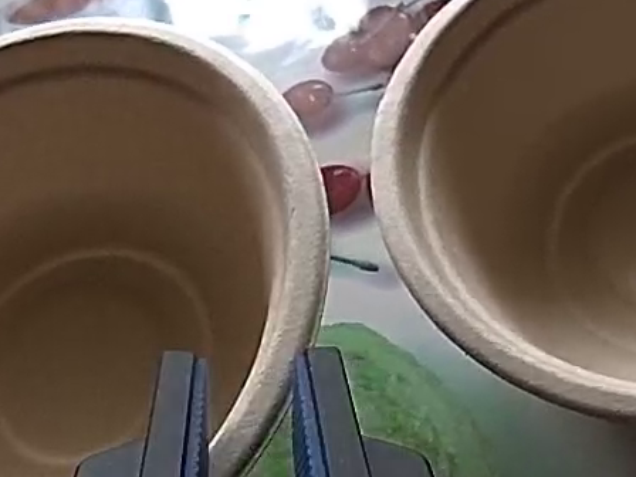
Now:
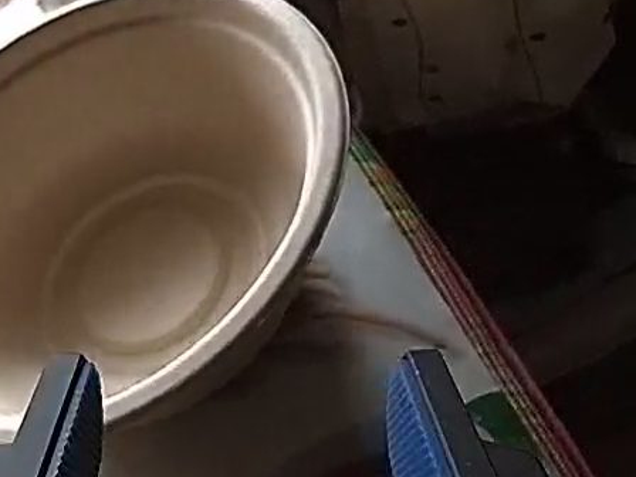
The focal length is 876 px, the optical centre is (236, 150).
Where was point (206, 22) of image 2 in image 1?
out of view
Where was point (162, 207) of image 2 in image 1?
out of view
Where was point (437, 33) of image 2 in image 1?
out of view
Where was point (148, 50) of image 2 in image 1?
out of view
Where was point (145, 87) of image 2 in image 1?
out of view
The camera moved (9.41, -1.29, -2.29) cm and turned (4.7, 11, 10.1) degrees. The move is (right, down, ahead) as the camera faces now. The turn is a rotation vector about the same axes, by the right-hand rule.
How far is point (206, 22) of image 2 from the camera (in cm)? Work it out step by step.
Match in image 1: out of view, so can't triangulate
Depth by eye: about 22.2 cm
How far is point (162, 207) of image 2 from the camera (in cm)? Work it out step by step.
Match in image 1: out of view, so can't triangulate
Depth by eye: about 24.0 cm
